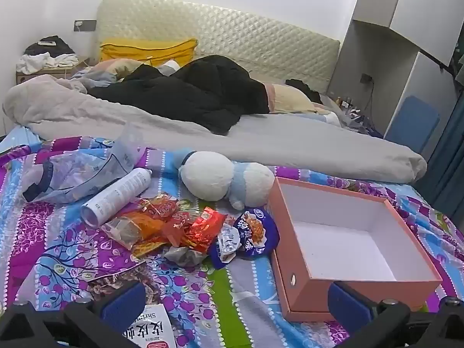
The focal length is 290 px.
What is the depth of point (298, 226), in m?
0.72
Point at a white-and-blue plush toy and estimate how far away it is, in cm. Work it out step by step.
Pixel: (211, 177)
Edges: (215, 201), (226, 157)
Size in the image = sqrt((226 - 215)**2 + (201 - 157)**2) = 45 px
Real size ~ 11.1 cm
Distance from the camera = focal length * real size / size in the image = 290 * 11.1 / 45 = 71.5 cm
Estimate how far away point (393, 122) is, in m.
1.92
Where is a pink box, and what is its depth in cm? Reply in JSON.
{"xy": [337, 234], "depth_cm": 73.3}
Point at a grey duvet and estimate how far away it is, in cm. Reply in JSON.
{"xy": [55, 107], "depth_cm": 77.7}
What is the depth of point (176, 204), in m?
0.64
